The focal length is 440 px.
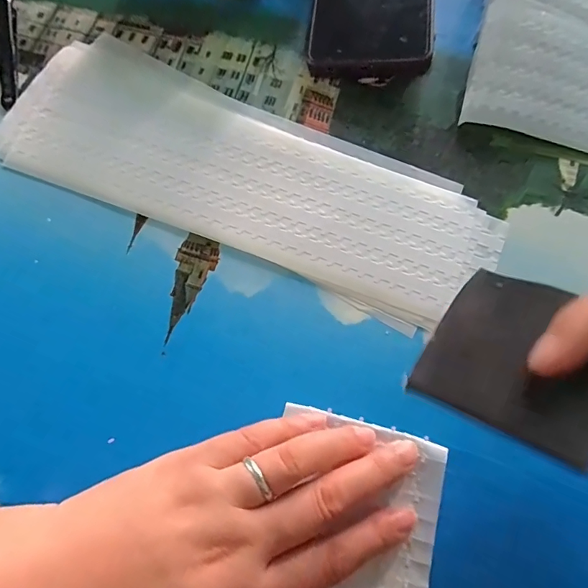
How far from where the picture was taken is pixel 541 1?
0.284 meters

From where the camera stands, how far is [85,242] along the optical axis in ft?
0.806

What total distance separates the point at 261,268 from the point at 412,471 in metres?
0.131

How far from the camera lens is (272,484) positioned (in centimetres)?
17.7

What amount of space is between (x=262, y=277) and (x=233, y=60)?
15.6 cm

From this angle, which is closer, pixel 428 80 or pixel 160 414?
pixel 160 414

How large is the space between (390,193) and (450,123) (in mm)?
69

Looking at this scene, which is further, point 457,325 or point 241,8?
point 241,8

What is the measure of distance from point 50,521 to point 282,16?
32.6 cm

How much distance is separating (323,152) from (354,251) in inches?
2.67

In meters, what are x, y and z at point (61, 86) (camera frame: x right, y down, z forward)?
(-0.147, -0.131, 0.273)

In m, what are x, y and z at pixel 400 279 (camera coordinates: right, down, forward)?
(0.059, -0.008, 0.245)

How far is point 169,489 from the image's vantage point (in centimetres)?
17.3

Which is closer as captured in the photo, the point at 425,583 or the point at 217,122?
the point at 425,583

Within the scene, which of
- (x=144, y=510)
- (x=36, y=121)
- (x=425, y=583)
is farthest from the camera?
(x=36, y=121)

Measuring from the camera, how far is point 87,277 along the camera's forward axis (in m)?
0.242

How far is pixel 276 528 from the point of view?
0.172m

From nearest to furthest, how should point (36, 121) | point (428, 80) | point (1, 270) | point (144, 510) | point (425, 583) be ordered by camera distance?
point (144, 510)
point (425, 583)
point (1, 270)
point (36, 121)
point (428, 80)

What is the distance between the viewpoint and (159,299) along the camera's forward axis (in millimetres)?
237

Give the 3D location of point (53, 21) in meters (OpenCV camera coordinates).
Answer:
(-0.166, -0.188, 0.298)

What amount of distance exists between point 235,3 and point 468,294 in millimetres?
263

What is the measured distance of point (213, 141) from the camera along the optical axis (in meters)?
0.266

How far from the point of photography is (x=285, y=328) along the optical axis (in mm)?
240
